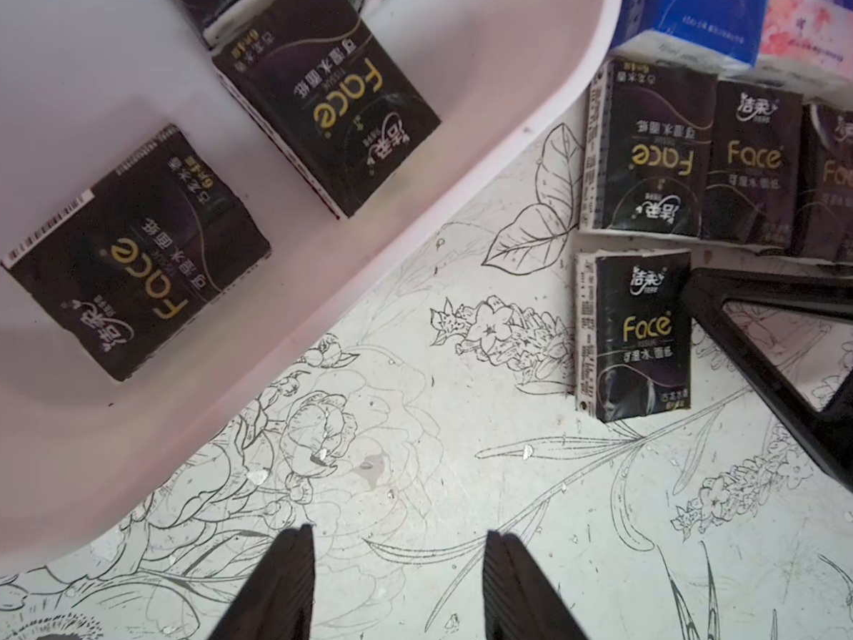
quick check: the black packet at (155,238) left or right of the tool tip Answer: left
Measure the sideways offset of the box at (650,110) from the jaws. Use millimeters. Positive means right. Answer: +96
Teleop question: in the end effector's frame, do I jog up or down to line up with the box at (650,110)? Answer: up
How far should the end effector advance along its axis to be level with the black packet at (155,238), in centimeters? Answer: 7.4
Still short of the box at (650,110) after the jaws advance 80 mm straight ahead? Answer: Yep
